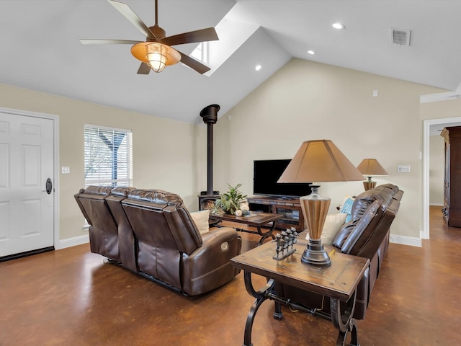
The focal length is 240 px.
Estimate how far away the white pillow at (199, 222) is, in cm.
258.2
